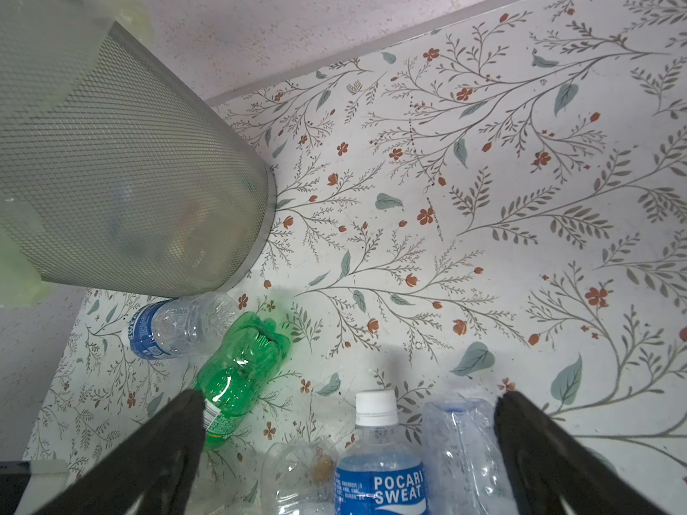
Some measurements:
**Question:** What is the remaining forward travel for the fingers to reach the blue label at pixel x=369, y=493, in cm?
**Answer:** 4.1 cm

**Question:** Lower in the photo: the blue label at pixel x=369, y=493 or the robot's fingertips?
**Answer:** the blue label at pixel x=369, y=493

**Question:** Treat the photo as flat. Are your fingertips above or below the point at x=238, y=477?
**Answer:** above

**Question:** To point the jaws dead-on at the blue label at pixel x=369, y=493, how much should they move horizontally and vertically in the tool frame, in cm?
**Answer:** 1.0 cm right and 13.0 cm down

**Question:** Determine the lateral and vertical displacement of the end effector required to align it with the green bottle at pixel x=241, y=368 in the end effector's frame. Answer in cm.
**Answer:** 10.6 cm left and 14.6 cm down

